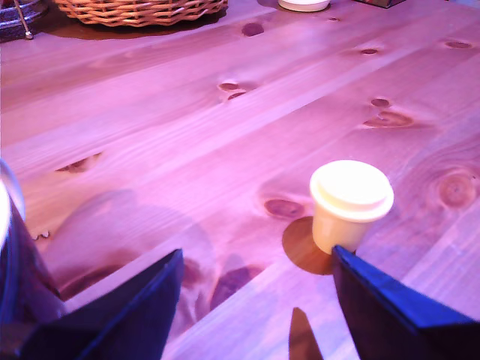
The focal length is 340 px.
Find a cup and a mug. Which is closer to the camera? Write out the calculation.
Cup: pixel (352, 193), depth ≈ 14.9 cm
Mug: pixel (31, 300), depth ≈ 10.1 cm
Comparison: 10.1 < 14.9
Closer to the camera: mug
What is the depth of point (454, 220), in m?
0.191
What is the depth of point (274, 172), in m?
0.219
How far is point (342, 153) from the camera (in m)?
0.234
